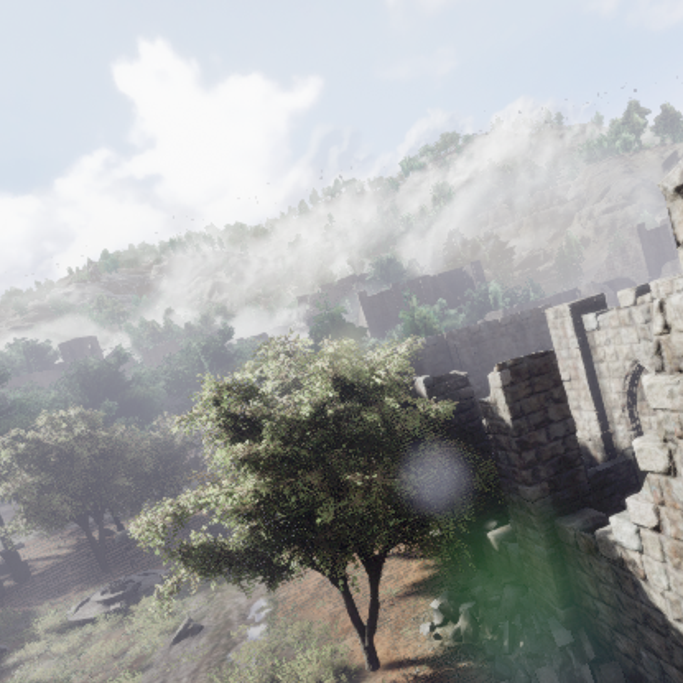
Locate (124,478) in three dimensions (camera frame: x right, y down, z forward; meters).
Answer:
(-11.33, 7.40, 28.16)

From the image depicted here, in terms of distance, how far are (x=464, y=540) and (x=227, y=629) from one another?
27.0ft

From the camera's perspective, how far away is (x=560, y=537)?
31.6 feet

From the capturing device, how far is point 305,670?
11.8m

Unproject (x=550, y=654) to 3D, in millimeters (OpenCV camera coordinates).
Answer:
(4189, 6282, 9528)

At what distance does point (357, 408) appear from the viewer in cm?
1114

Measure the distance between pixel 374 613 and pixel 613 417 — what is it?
29.8 ft

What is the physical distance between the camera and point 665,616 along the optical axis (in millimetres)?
7164

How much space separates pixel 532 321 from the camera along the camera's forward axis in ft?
86.2

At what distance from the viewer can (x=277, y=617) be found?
53.1 ft

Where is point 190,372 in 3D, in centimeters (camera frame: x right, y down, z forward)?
(-1482, 354, 5395)

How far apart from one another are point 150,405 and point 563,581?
44769 millimetres

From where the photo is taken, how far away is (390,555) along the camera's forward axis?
18328mm

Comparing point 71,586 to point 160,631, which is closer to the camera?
point 160,631

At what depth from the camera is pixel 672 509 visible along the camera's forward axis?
6572mm

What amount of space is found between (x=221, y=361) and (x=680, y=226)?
5190cm

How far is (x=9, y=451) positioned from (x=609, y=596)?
2849 cm

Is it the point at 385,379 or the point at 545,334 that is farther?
the point at 545,334

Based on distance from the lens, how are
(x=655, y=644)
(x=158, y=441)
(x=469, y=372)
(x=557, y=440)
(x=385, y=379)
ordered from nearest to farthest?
(x=655, y=644) → (x=557, y=440) → (x=385, y=379) → (x=469, y=372) → (x=158, y=441)

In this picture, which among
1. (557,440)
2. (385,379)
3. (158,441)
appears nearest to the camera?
(557,440)

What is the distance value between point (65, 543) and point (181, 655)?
27577 mm

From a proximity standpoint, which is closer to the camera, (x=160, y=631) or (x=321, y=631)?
(x=321, y=631)

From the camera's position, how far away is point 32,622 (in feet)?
69.1
